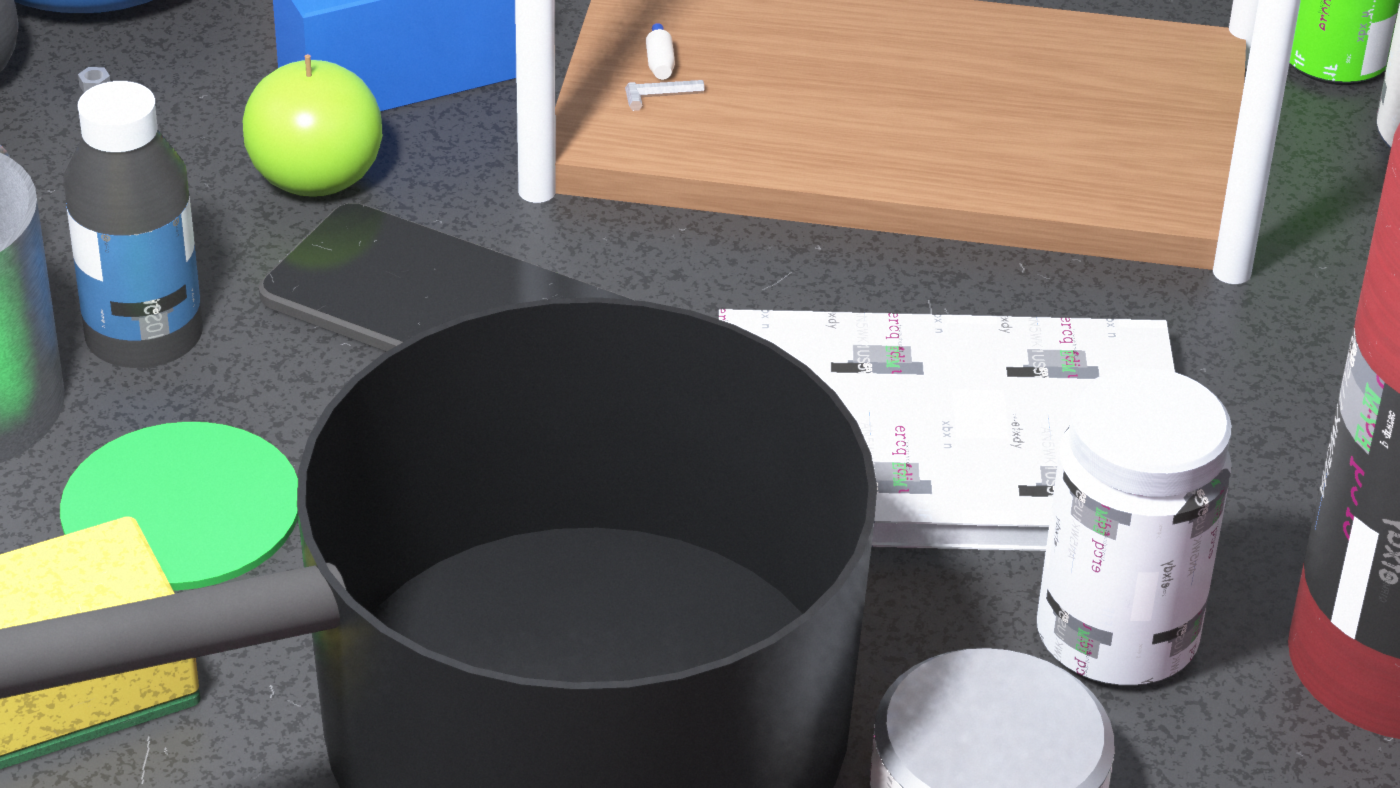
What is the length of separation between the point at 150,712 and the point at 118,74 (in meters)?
0.417

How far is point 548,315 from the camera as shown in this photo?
1140 mm

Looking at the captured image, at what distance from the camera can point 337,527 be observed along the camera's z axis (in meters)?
1.117

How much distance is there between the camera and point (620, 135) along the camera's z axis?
1386 mm

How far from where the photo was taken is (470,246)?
1335 millimetres

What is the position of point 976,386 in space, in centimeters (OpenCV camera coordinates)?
(11.3, -0.3, 126.4)

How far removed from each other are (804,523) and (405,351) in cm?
16.2

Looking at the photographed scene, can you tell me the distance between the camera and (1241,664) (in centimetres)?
116.6

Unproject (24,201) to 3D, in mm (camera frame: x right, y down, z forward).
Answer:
(-267, -76, 1222)

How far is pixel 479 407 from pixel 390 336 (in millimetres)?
142

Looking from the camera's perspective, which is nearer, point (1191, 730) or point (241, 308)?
point (1191, 730)

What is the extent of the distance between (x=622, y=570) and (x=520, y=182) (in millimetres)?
248

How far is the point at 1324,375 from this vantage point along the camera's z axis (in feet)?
4.253

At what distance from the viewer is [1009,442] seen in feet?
4.062

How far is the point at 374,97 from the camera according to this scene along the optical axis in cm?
136.2

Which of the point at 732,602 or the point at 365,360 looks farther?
the point at 365,360

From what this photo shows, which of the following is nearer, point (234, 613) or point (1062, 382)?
point (234, 613)
